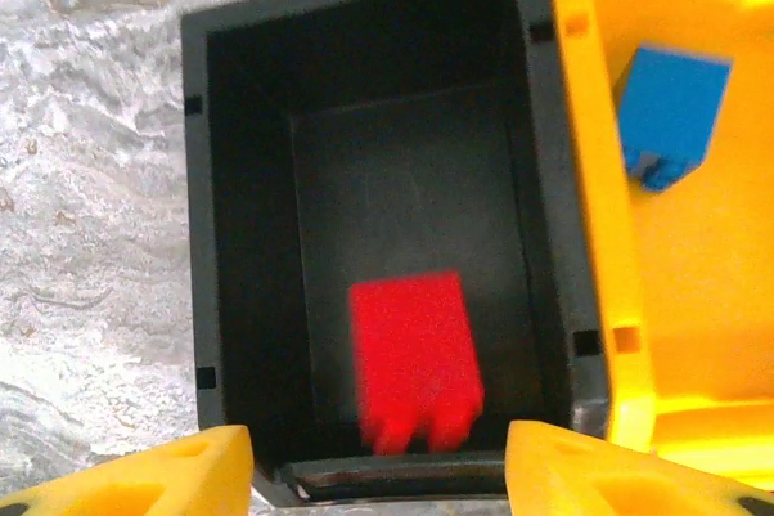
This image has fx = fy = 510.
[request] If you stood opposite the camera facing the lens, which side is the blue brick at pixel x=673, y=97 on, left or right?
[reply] left
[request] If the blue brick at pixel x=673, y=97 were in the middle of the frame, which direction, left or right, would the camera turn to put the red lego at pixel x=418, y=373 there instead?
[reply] left
